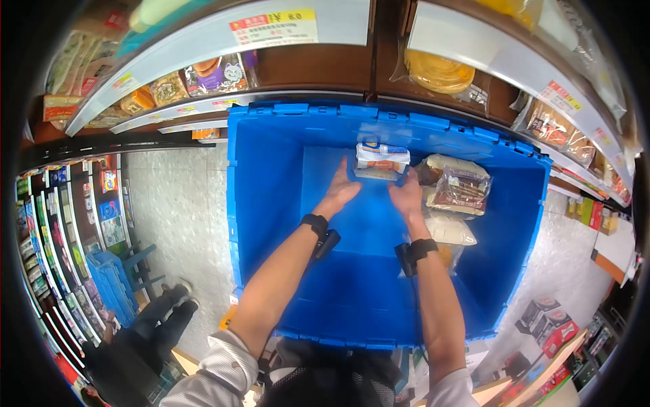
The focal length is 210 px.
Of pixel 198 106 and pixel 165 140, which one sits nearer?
pixel 198 106

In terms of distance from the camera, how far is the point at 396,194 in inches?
16.25

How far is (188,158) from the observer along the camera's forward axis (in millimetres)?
1157

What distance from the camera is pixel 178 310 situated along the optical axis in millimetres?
1537

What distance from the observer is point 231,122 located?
0.915 ft

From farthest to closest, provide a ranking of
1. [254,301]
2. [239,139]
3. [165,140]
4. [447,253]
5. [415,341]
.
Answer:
[165,140] → [447,253] → [415,341] → [239,139] → [254,301]

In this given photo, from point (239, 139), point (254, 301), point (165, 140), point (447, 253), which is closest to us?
point (254, 301)

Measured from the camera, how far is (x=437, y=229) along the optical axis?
476 mm

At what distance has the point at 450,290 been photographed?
28.4 centimetres

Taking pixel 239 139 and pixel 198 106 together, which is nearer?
pixel 239 139

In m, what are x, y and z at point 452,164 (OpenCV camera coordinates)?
(0.292, -0.100, 0.440)

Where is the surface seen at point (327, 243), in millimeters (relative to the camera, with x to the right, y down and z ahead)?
(-12, 76, 408)

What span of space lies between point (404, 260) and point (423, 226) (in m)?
0.08

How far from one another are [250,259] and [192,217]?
1221 mm

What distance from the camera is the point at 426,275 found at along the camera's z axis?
0.31 meters

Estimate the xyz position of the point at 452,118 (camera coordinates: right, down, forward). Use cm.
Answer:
(17.8, -12.9, 25.3)

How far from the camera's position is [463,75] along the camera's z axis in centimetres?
22.4

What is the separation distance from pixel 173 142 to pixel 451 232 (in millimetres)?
1328

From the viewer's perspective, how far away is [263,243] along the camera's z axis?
41.8 cm

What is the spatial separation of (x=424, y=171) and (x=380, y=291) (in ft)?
1.08

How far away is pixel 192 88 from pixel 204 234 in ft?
4.16

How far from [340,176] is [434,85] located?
26.2 cm

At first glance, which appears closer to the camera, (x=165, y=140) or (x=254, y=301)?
(x=254, y=301)
